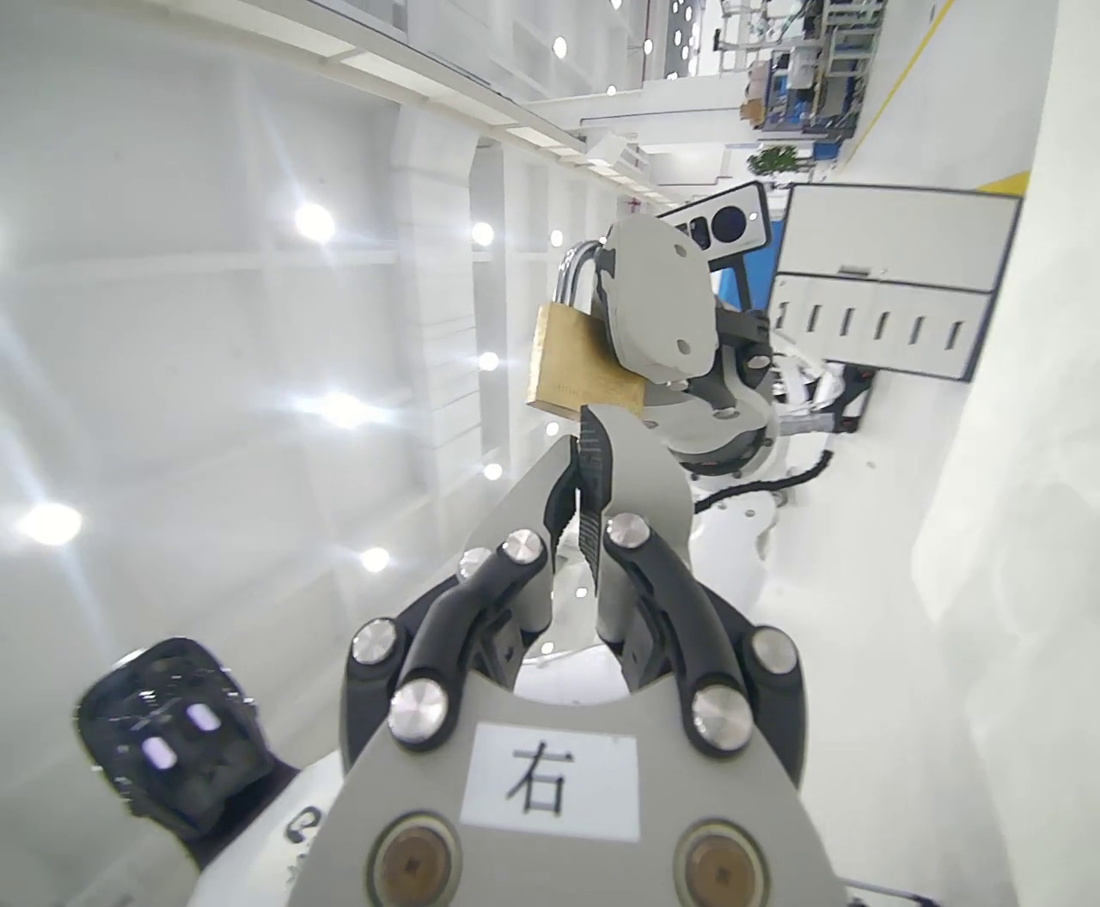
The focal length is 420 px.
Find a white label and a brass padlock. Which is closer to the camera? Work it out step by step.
White label: pixel (533, 779), depth ≈ 5.5 cm
Brass padlock: pixel (574, 367), depth ≈ 16.1 cm
Comparison: 5.5 < 16.1
Closer to the camera: white label
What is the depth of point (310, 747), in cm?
374.4
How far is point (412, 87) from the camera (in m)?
3.41
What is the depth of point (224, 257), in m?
2.77
